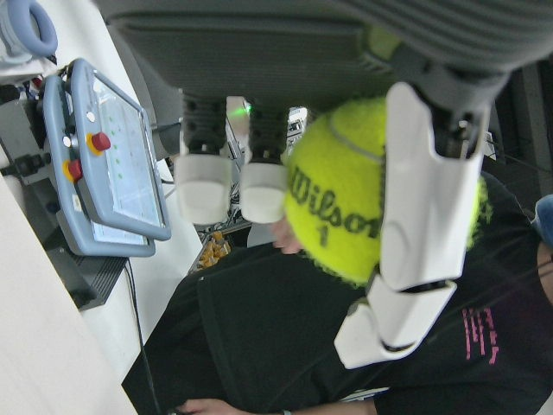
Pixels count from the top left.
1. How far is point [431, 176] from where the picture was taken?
0.074 metres
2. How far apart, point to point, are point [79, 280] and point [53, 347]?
0.108 metres
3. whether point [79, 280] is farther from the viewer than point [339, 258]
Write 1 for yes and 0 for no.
1
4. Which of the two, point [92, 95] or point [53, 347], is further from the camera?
point [92, 95]
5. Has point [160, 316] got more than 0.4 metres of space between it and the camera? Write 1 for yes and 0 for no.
1
